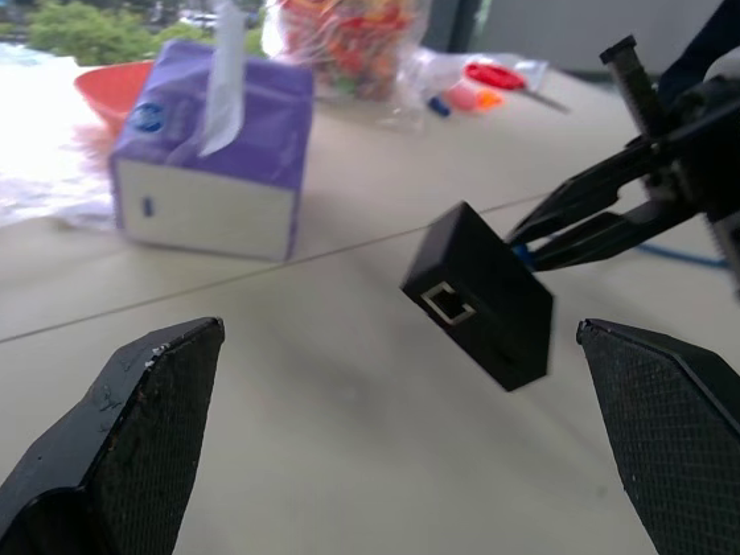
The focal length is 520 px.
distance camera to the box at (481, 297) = 17.7 centimeters.
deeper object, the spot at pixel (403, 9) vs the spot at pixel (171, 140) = The spot at pixel (403, 9).
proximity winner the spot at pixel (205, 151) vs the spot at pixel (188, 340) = The spot at pixel (188, 340).
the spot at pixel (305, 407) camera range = 20.3 centimeters.
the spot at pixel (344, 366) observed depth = 22.4 centimeters.
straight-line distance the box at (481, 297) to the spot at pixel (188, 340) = 11.6 centimeters.
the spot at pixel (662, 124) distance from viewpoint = 21.6 centimeters.
